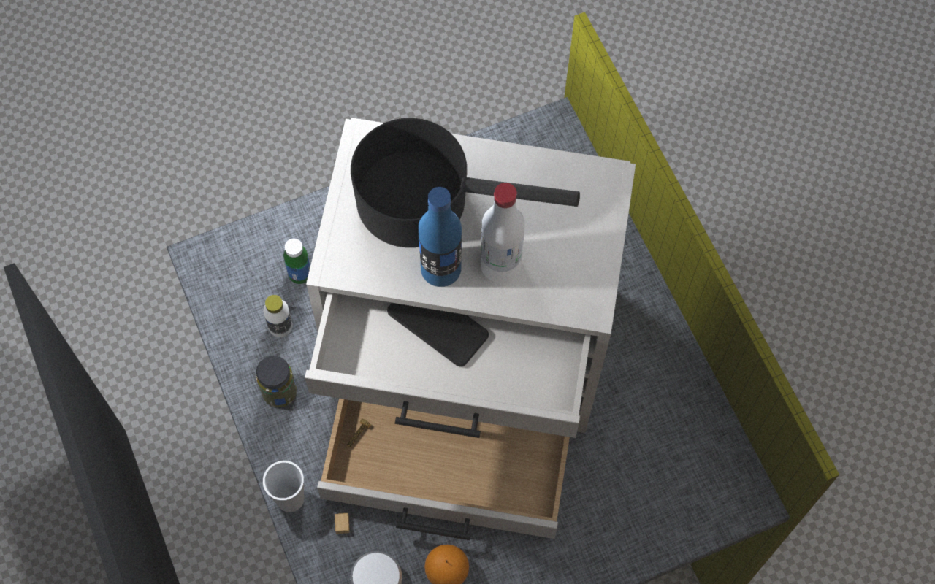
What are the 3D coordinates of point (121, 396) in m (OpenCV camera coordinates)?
(-0.808, 0.243, 3.424)

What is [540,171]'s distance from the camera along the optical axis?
2.234 meters

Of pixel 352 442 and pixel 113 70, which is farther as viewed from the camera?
pixel 113 70

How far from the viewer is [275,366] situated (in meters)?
2.485

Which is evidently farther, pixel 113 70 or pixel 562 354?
pixel 113 70

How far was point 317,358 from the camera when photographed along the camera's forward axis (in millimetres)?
2144

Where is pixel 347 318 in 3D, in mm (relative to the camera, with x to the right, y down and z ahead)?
(-183, 41, 2228)

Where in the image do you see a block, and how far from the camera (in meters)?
[342, 523], 2.466 meters

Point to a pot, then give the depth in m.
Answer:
(415, 168), 2.230 m

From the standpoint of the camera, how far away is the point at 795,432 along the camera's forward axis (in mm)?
2312

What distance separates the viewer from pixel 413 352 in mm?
2207

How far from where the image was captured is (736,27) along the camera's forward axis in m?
3.844

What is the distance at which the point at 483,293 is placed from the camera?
2.153m

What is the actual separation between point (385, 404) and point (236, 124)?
1725 millimetres

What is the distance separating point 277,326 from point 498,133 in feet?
1.887

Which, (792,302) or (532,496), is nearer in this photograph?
(532,496)

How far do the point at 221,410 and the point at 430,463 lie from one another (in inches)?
40.85

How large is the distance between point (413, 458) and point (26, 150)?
1678mm

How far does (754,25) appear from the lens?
12.618 ft
